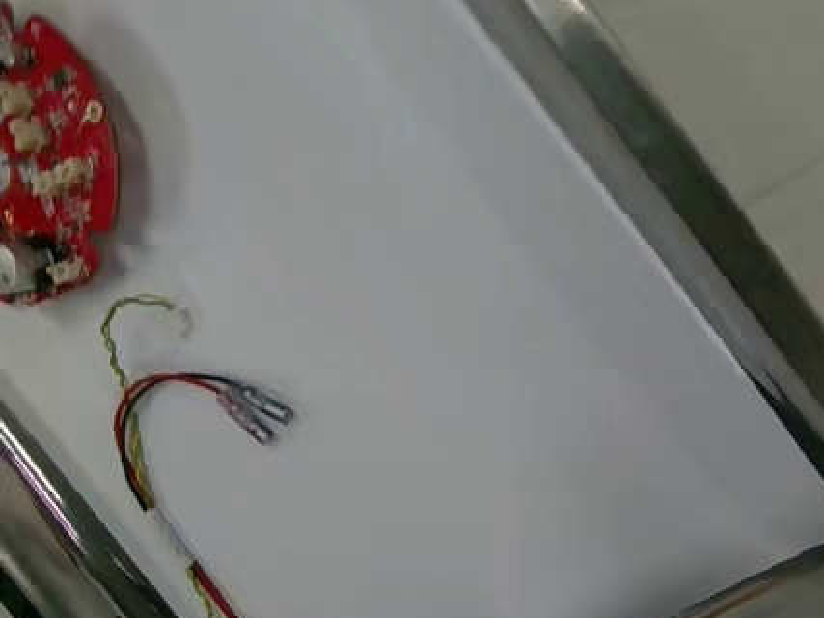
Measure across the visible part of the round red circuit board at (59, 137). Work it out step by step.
Physical span: about 7.9 cm
Opposite edges: (59, 33), (59, 294)
Apparent span = 294 - 33 = 261 px
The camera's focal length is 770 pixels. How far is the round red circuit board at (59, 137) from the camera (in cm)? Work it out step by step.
Depth = focal length * physical span / apparent span = 770 * 7.9 / 261 = 23.3 cm
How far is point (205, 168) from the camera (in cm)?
23.5
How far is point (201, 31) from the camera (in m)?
0.23
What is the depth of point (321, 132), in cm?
22.4
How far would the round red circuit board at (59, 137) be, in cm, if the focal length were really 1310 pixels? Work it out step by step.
Depth = focal length * physical span / apparent span = 1310 * 7.9 / 261 = 39.7 cm
